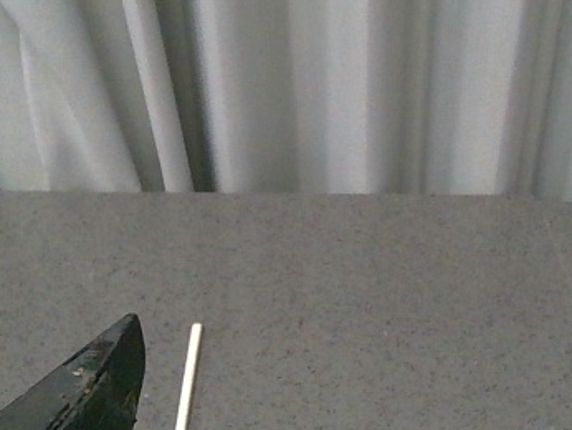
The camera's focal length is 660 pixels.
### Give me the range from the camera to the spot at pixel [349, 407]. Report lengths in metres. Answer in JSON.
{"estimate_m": 0.446}

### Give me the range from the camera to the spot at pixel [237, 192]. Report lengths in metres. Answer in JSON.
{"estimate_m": 0.694}

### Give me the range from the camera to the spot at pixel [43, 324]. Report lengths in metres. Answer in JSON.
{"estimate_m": 0.537}

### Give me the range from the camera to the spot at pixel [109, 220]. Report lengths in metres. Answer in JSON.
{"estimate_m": 0.655}

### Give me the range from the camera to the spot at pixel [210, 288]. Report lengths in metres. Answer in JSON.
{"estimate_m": 0.560}

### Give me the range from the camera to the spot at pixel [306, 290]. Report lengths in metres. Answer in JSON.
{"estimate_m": 0.549}

